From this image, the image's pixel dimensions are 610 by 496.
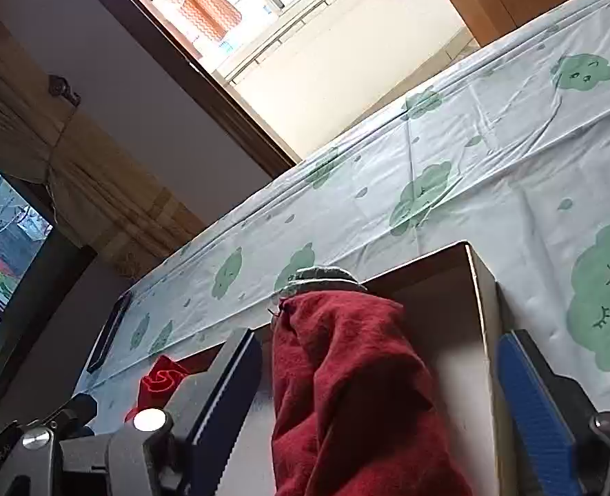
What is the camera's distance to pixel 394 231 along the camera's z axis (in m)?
0.270

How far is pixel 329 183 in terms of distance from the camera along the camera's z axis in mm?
391

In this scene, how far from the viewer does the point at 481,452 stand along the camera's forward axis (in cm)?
14.0

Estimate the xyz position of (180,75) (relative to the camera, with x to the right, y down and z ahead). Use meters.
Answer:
(-0.342, -0.446, 1.042)

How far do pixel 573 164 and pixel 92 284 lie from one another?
1.323 m

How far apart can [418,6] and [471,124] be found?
2080 millimetres

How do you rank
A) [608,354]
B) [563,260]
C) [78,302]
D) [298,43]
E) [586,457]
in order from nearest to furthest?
1. [586,457]
2. [608,354]
3. [563,260]
4. [78,302]
5. [298,43]

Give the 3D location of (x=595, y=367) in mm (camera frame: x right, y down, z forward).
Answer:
(101, 45, 123)

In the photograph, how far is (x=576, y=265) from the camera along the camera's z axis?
15.5 cm

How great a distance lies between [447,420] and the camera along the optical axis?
0.526ft

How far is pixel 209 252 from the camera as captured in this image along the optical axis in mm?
515

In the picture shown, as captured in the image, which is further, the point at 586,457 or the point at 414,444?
the point at 414,444

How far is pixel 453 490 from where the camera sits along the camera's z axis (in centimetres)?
11.5

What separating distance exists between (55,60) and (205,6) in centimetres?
74.6

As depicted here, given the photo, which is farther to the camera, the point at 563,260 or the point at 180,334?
the point at 180,334

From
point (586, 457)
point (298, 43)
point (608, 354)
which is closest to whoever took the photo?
point (586, 457)

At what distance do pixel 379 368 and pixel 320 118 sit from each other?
7.102 feet

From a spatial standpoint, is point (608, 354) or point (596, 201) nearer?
point (608, 354)

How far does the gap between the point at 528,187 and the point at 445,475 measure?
0.515 feet

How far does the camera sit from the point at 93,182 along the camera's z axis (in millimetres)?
1069

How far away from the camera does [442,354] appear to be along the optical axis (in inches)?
7.20

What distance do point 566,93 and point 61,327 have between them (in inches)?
59.26

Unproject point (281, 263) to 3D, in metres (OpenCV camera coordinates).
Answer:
(-0.020, 0.013, 0.357)
